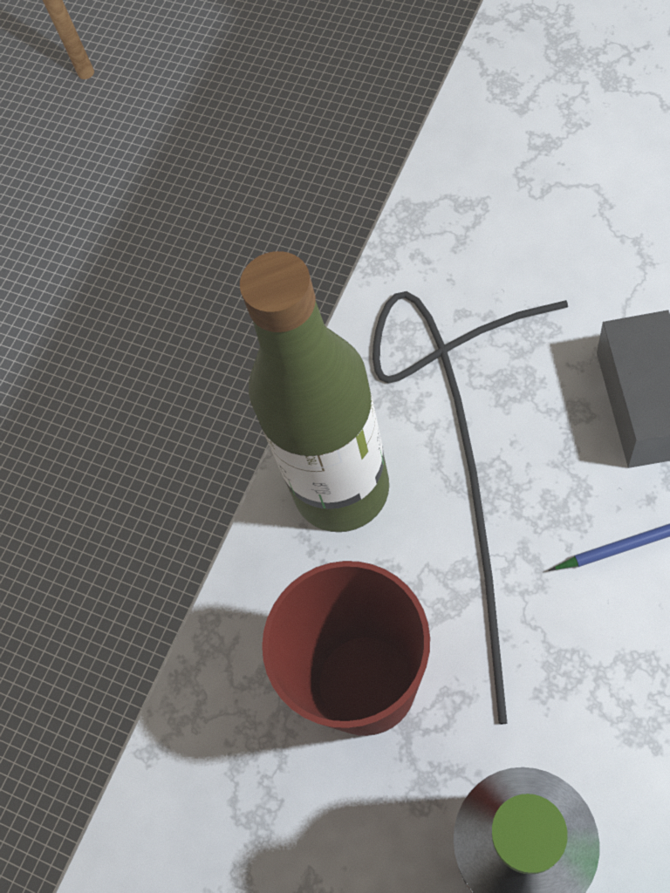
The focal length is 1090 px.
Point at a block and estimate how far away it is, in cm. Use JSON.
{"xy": [639, 384], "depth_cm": 62.8}
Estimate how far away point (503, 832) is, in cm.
43.8
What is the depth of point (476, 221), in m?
0.73
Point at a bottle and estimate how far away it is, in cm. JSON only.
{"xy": [525, 835], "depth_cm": 43.7}
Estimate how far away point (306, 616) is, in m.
0.57
